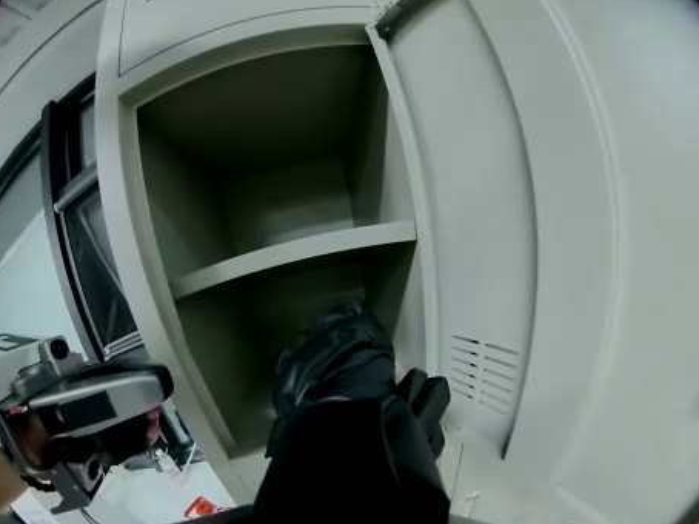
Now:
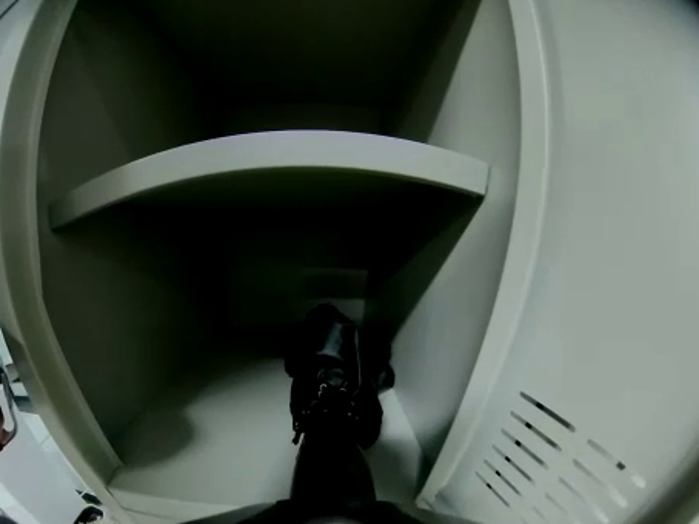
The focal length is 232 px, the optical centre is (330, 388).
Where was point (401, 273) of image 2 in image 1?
[388, 287]
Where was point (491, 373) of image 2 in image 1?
[434, 331]
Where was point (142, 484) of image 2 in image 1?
[257, 450]
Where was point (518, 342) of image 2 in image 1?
[444, 314]
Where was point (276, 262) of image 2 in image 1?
[294, 298]
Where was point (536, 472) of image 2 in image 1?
[474, 371]
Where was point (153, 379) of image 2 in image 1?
[238, 394]
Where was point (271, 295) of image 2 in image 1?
[296, 323]
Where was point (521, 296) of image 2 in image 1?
[434, 294]
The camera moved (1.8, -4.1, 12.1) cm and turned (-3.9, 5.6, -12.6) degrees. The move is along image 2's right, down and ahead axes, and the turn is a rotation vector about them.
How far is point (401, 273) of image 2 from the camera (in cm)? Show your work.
Same point in image 1: (388, 287)
Lens distortion: too large to triangulate
Depth by eye: about 25.0 cm
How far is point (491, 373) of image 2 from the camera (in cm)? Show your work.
Same point in image 1: (434, 331)
Lens distortion: too large to triangulate
Depth by eye: about 8.9 cm
